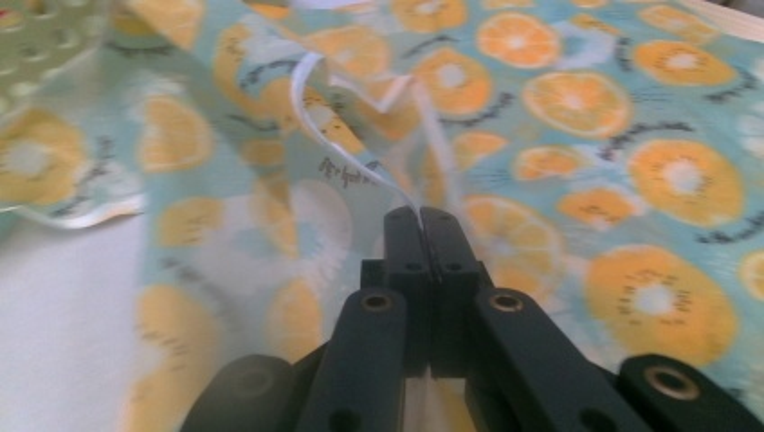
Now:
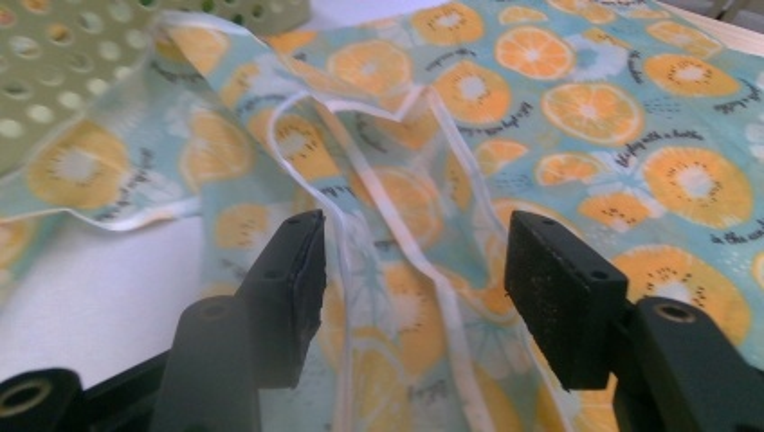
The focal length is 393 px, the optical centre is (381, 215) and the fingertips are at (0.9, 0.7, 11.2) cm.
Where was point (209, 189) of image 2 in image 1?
[157, 183]
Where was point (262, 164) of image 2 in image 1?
[218, 154]
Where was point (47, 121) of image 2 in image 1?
out of view
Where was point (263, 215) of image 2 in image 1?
[218, 209]
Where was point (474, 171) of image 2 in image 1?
[452, 167]
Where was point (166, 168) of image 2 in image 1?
[125, 158]
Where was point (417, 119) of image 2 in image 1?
[400, 109]
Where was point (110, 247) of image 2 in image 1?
[64, 246]
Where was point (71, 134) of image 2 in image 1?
[18, 124]
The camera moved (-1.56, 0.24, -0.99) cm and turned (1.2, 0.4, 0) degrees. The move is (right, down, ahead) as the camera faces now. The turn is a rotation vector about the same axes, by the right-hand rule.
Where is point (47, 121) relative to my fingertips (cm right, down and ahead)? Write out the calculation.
In image 1: out of view, so can't triangulate
Estimated depth ≈ 20.3 cm
Right of the camera ≈ -17.4 cm
Down from the camera ≈ -4.9 cm
Offset = (right, down, depth) - fingertips = (-17.4, -4.9, 20.3) - (0.9, 0.7, 11.2) = (-18.3, -5.6, 9.1) cm
Is that point where the fingertips would close? no
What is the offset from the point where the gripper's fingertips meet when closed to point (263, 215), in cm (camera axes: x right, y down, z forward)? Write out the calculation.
In image 1: (218, 209)
Lens distortion: small
Without the rotation = (218, 209) rotated by (-1.2, -0.4, 0) degrees = (215, 217)
Shift in x = 215 - 263 = -48 px
Pixels from centre = 215 - 381 = -166 px
Depth = (focal length * move right - pixels from centre * move ahead) / shift = (393 * (-1.56) - (-166) * (-0.99)) / (-48) = (-613.08 - 164.34) / (-48) = -777.42 / (-48) = 16.2 cm
Right of the camera = (x - centre x) * depth / focal length = (263 - 381) * 16.2 / 393 = -4.9 cm
Down from the camera = (y - centre y) * depth / focal length = (215 - 215) * 16.2 / 393 = 0.0 cm
Offset = (right, down, depth) - fingertips = (-4.9, 0.0, 16.2) - (0.9, 0.7, 11.2) = (-5.8, -0.7, 5.0) cm
Is that point where the fingertips would close? no
